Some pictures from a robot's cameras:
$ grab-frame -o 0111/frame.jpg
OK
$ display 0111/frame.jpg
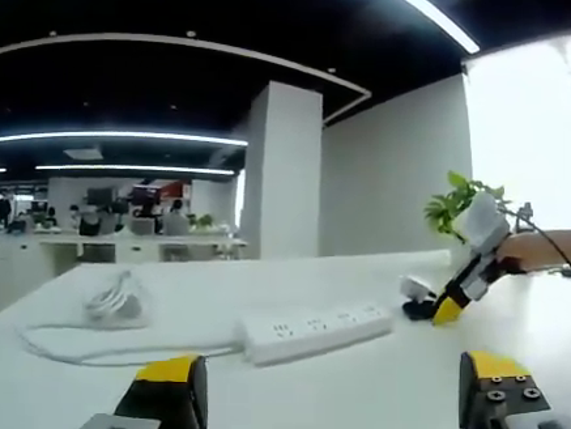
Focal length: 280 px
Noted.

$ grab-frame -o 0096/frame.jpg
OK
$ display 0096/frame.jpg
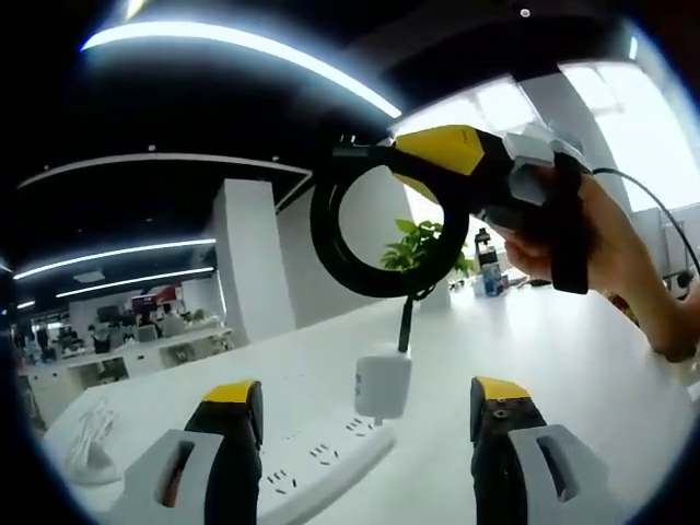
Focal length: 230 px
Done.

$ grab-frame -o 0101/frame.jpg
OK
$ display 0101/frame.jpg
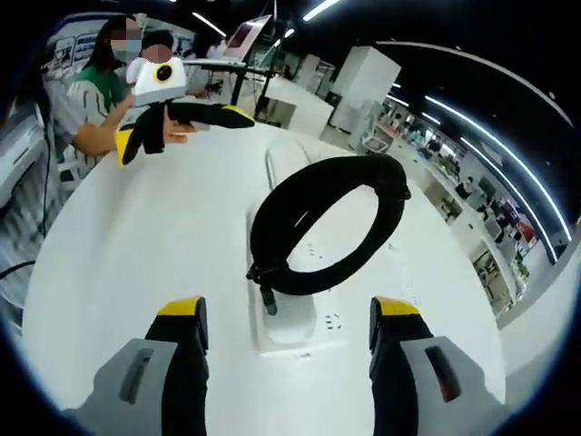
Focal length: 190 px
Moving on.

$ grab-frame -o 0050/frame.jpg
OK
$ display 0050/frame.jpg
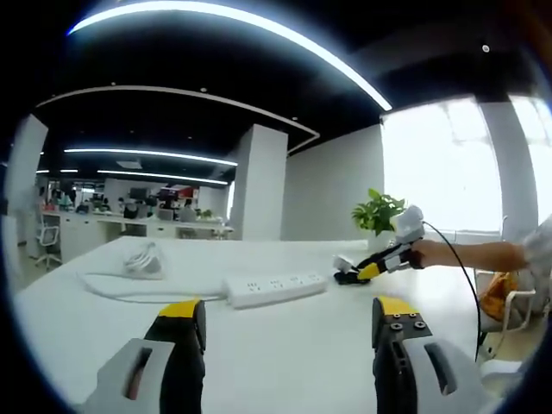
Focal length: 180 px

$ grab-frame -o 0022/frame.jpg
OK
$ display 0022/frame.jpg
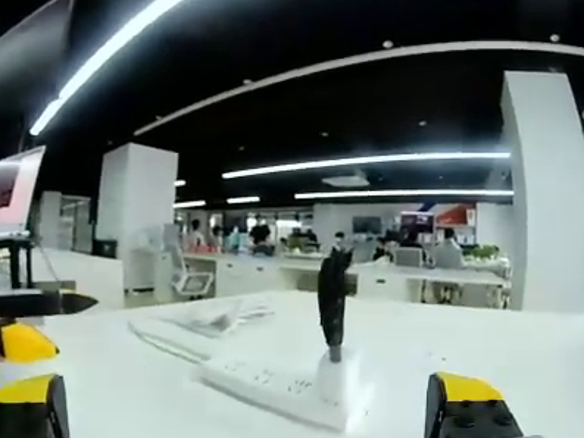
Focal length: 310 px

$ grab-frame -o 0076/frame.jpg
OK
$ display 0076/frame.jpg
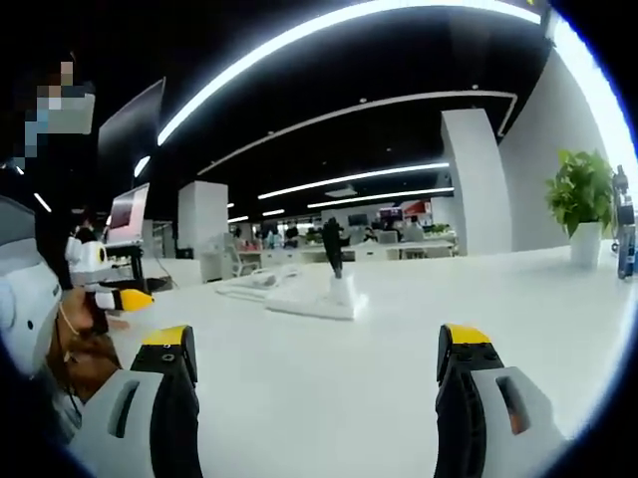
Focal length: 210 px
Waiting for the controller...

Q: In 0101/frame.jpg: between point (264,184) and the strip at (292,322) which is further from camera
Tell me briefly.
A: Farther: point (264,184)
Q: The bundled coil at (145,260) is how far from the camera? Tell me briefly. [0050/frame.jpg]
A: About 12.7 in.
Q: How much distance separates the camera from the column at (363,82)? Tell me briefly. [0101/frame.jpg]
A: Close to 129.9 in.
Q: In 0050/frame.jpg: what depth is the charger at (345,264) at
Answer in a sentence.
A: I'd estimate 18.0 in.
